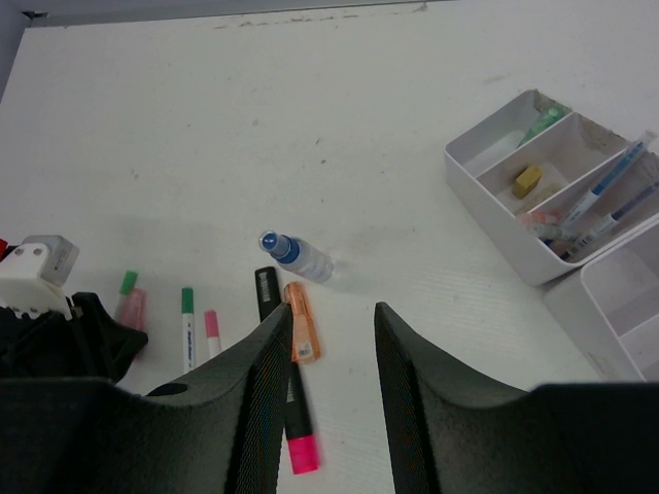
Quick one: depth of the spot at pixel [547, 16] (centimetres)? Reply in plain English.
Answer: Estimated at 43.1 cm.
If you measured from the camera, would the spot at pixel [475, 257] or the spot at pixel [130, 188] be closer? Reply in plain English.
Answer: The spot at pixel [475, 257].
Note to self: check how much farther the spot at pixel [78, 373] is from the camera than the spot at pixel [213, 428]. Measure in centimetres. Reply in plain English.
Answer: by 31.1 cm
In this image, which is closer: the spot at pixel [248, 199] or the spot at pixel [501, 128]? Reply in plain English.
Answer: That's the spot at pixel [501, 128].
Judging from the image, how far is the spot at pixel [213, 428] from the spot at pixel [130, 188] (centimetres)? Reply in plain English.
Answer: Just about 55.6 cm.
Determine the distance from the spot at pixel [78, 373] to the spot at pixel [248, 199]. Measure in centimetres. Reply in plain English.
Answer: I'd say 24.7 cm.
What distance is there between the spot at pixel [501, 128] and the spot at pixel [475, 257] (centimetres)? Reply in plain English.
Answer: roughly 12.7 cm
